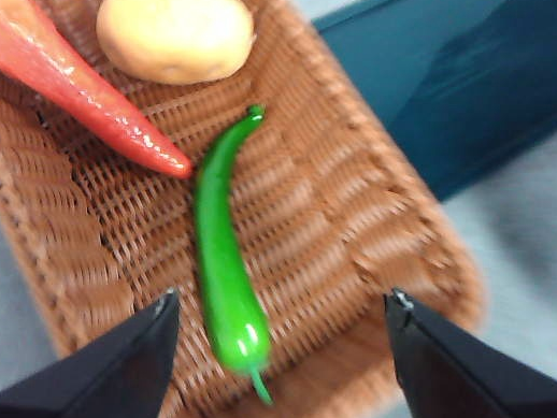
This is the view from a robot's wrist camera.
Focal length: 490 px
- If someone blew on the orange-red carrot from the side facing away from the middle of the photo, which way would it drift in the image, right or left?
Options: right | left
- right
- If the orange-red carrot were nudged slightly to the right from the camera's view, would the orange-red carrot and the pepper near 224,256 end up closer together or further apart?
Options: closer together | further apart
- closer together
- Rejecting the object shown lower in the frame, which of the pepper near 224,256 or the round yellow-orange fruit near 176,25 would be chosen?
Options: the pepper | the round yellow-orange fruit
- the round yellow-orange fruit
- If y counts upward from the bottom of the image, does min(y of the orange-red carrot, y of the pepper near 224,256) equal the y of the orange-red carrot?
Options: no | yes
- no
